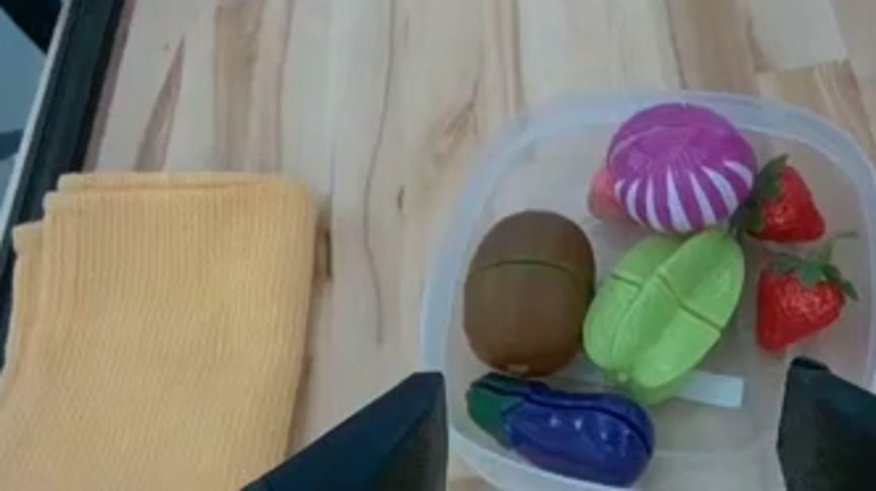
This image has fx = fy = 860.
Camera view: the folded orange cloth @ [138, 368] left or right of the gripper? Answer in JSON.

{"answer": "left"}

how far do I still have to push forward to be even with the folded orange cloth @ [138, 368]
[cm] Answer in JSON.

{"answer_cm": 22.7}

